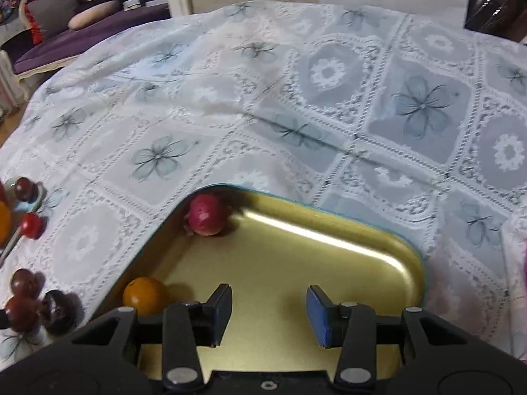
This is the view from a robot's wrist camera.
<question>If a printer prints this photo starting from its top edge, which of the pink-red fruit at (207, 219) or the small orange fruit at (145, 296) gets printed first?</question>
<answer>the pink-red fruit</answer>
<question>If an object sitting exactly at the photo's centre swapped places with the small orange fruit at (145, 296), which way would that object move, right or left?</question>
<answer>left</answer>
